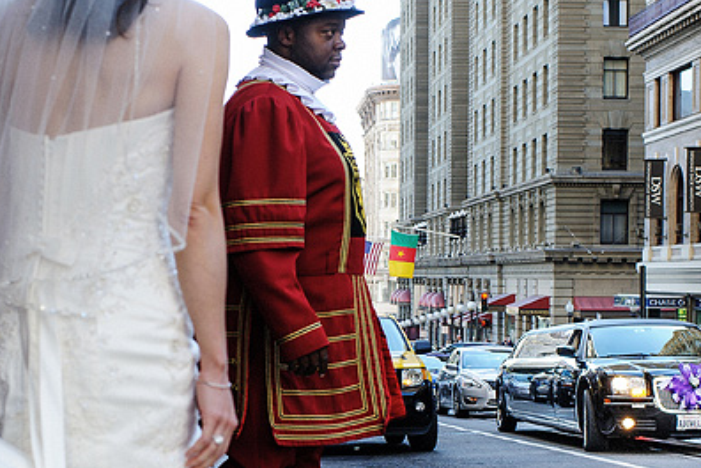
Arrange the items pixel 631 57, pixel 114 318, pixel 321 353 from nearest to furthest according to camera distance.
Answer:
pixel 114 318, pixel 321 353, pixel 631 57

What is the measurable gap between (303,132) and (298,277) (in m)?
0.50

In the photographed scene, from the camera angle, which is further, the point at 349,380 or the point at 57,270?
the point at 349,380

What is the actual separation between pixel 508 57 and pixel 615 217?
15.0 m

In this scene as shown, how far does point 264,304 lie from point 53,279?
5.92 feet

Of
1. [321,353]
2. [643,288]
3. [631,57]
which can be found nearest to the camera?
[321,353]

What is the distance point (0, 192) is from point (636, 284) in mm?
61876

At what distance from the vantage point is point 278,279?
4.26 metres

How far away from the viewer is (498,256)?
2884 inches

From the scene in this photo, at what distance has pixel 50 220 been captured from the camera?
254cm

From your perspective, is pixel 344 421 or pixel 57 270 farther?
pixel 344 421

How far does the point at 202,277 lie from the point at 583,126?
207 feet

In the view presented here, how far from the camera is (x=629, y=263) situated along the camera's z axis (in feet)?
210

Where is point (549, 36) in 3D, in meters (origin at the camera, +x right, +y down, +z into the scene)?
(9.59, -9.54, 66.32)

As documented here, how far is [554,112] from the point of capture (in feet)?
213

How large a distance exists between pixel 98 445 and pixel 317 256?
2.22 meters

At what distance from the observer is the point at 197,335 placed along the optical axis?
8.87ft

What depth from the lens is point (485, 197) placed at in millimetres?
79100

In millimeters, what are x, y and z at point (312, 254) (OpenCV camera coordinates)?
(-133, 71, 4612)

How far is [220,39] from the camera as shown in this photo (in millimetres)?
2721

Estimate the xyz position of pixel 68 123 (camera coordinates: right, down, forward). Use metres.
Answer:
(-0.55, -0.22, 2.57)

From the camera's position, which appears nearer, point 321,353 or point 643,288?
point 321,353

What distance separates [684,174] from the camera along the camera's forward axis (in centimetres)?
5406
